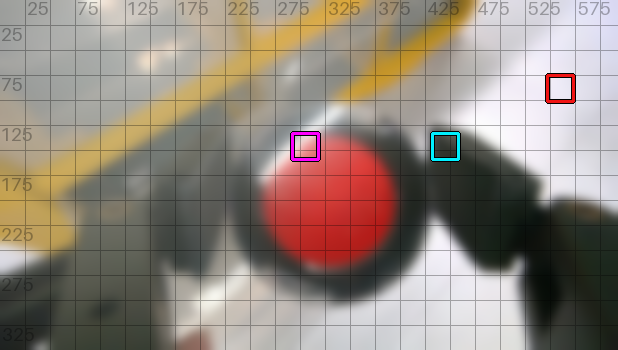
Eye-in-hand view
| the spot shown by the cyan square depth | 9.6 cm |
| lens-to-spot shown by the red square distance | 31.8 cm |
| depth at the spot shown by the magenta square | 9.1 cm |
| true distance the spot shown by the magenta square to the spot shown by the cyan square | 4.3 cm |
